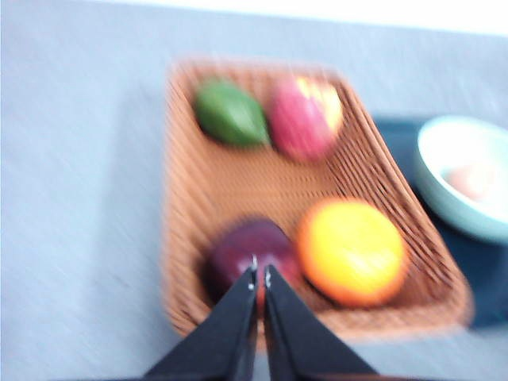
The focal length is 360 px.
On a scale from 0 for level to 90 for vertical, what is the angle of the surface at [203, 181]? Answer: 65 degrees
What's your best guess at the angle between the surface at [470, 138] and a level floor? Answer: 63 degrees
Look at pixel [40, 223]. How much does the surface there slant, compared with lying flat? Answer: 0 degrees
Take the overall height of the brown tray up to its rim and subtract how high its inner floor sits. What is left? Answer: 5.6 cm
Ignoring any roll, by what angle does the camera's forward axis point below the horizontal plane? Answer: 46 degrees
